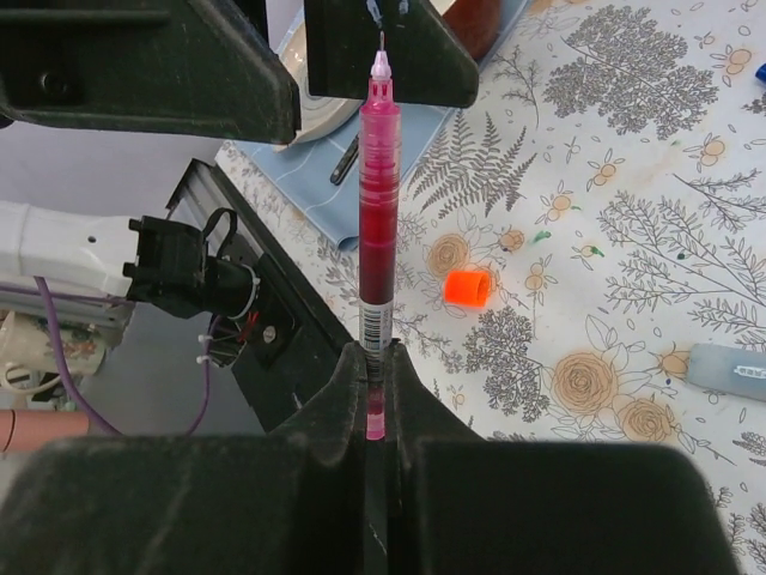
**To pick up the orange cap, how wide is it across? Measure in cm.**
The real-world width of the orange cap is close to 3.5cm.

**closest to cam between the orange cap and the light blue pen at (x=730, y=371)?**
Of the orange cap and the light blue pen at (x=730, y=371), the shallower in depth is the light blue pen.

**I'd like the distance from the camera to the uncapped pink-red pen at (x=381, y=205). Measure in cm.**
The uncapped pink-red pen at (x=381, y=205) sits 11.6cm from the camera.

